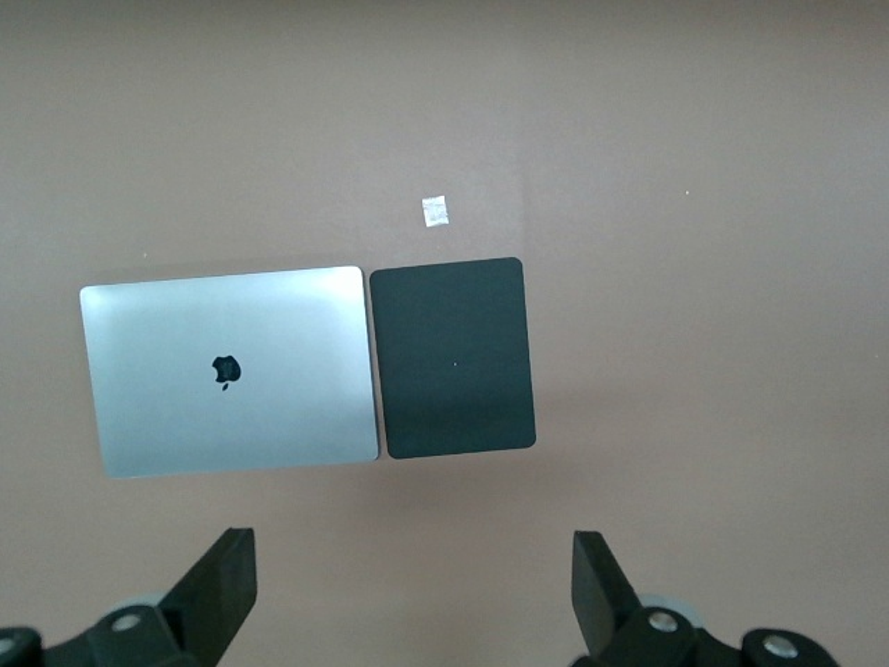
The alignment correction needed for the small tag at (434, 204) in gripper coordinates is 0.6cm to the left and 16.7cm up.
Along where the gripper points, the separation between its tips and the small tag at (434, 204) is 41.2cm.
